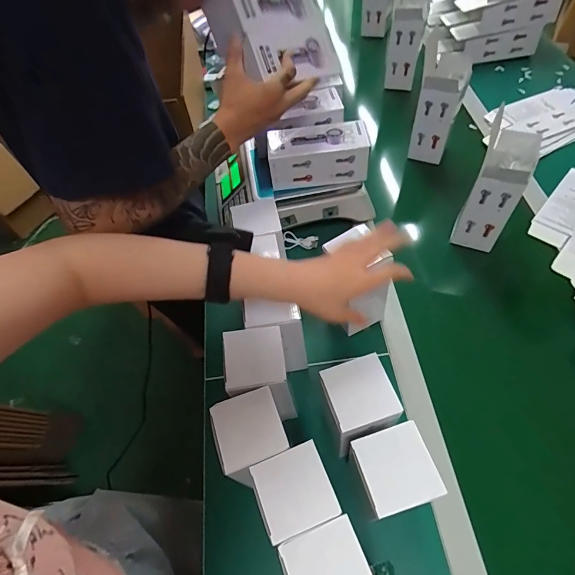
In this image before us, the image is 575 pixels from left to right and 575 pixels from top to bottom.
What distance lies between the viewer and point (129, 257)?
334 millimetres

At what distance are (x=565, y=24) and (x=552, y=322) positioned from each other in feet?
7.639

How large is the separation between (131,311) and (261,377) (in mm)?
1265

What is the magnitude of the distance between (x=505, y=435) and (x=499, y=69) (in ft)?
2.932

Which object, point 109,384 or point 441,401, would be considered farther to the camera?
point 109,384

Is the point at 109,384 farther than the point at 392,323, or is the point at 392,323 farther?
the point at 109,384

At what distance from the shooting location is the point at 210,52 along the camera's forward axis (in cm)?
114.9

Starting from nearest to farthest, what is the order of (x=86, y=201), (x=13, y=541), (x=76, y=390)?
1. (x=13, y=541)
2. (x=86, y=201)
3. (x=76, y=390)

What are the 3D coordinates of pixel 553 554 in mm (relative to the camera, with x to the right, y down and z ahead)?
(400, 402, 573)

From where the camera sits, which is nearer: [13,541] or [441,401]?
[13,541]

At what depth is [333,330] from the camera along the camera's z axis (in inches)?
24.72

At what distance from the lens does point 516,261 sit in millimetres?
703

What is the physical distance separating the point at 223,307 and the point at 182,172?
0.310 m

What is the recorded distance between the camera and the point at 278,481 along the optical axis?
376 millimetres

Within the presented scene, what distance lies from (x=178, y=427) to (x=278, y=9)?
104.4cm

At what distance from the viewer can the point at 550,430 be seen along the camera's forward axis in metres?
0.651

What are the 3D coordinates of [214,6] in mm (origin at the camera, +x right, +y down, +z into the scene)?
(-104, -399, 540)

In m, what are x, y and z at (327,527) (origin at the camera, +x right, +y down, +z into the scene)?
(0.037, 0.221, 0.351)

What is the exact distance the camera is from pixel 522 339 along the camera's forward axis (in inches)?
27.52

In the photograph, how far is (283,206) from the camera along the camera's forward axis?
26.37 inches

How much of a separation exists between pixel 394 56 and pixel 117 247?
0.885 m

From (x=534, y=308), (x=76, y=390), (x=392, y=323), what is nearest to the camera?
(x=392, y=323)

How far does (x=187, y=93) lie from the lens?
113.1cm
